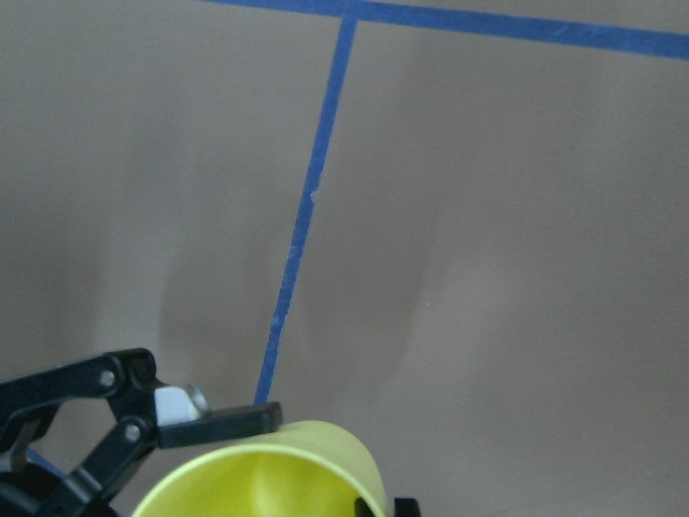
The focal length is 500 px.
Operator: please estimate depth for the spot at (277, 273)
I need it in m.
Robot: 0.316 m
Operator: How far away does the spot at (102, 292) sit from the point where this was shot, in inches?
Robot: 15.0 in
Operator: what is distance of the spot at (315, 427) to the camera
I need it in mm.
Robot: 180 mm
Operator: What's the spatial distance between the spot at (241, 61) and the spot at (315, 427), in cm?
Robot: 23.1 cm
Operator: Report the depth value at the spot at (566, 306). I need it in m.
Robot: 0.244 m
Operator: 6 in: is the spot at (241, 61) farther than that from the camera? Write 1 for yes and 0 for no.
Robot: 1
